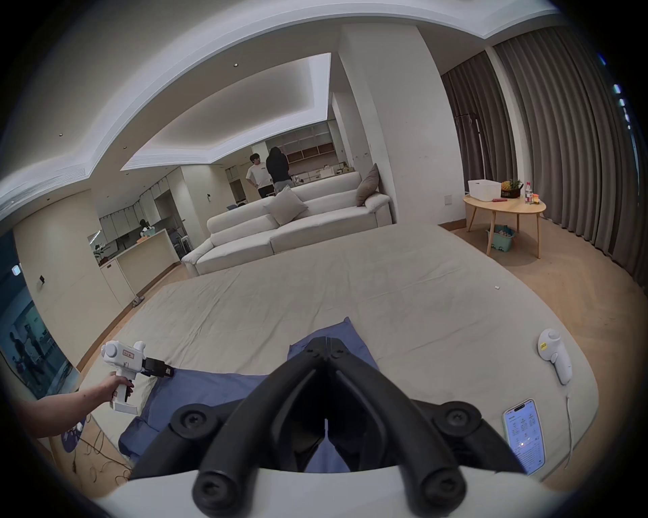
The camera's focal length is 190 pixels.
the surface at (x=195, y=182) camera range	436.4 centimeters
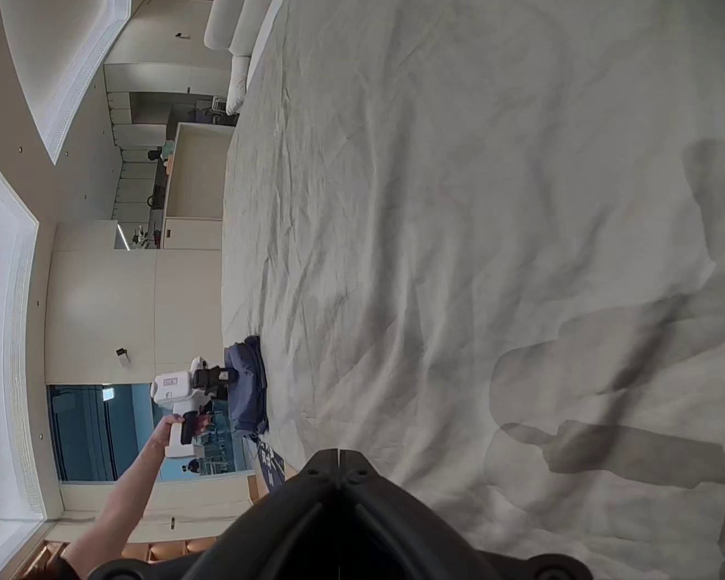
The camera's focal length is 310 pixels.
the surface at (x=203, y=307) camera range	319.7 centimeters
